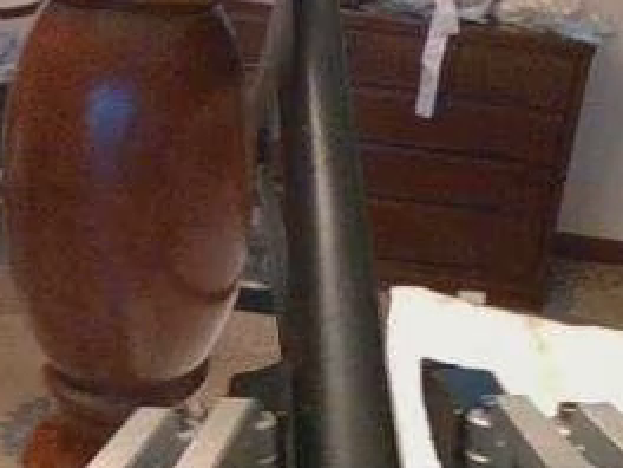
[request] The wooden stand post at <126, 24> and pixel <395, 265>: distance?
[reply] Approximately 286.9 cm.
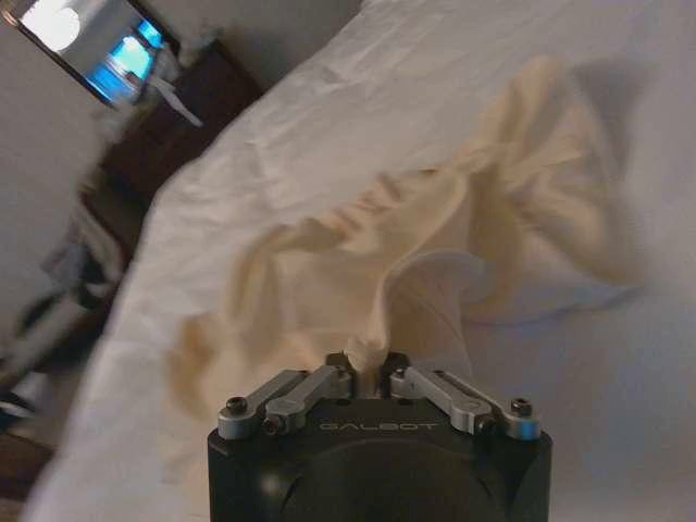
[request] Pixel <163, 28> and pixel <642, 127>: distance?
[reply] Approximately 350.0 cm.
